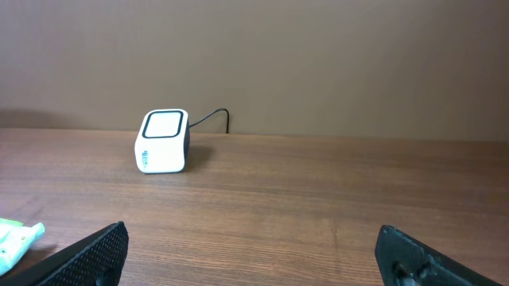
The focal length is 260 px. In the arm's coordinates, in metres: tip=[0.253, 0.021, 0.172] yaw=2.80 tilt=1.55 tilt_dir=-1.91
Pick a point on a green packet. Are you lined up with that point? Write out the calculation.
Green packet: at (17, 223)
Spot straight below the gripper: below the picture
Gap right in the picture: about -0.299 m
Gap up in the picture: about 0.172 m
Picture right, in the arm's axes = (cos(yaw), sin(yaw)) = (cos(2.80), sin(2.80)) = (-0.942, 0.335)
Picture up, in the arm's axes = (-sin(yaw), cos(yaw)) = (-0.335, -0.942)
Move = gap right * picture right + gap up * picture up = -0.299 * (-0.942, 0.335) + 0.172 * (-0.335, -0.942) = (0.224, -0.262) m
Target = tip + move = (0.253, 0.021) + (0.224, -0.262) = (0.477, -0.241) m
Distance to move = sqrt(0.224^2 + (-0.262)^2) = 0.345 m
Lined up (within 0.02 m)? 0.345 >= 0.02, so no
